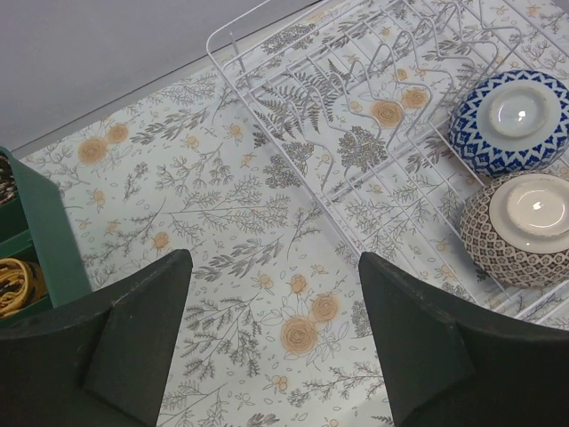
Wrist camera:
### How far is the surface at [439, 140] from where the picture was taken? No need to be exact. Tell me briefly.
Its depth is about 42cm.

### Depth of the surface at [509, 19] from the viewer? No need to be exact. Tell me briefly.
45cm, roughly.

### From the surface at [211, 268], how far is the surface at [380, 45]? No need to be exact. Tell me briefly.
36cm

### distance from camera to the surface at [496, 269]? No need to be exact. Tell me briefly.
Depth: 33cm.

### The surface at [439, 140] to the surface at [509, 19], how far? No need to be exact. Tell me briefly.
The distance is about 20cm.

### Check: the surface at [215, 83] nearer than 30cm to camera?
no

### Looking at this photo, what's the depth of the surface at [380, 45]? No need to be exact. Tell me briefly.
Roughly 45cm from the viewpoint.

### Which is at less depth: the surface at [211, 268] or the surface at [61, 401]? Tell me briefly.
Looks like the surface at [61, 401].

